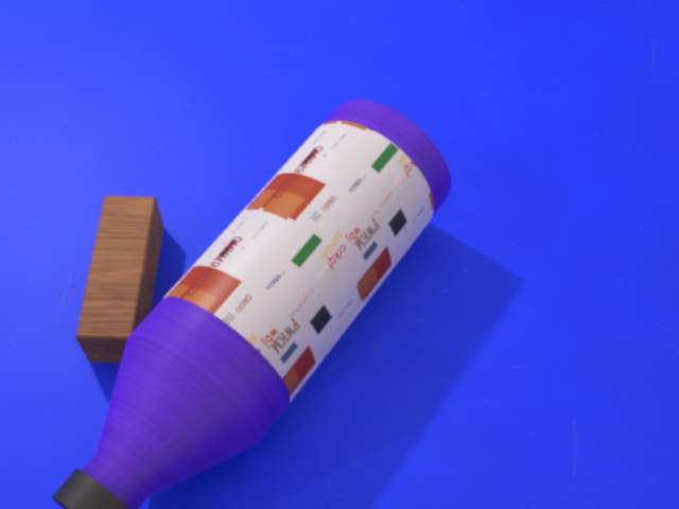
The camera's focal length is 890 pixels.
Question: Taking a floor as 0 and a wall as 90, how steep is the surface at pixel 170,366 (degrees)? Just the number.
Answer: 26

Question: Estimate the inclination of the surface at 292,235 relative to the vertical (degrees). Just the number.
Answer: 87

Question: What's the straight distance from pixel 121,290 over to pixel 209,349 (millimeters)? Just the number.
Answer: 77

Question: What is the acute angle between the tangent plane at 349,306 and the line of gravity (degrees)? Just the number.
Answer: 13

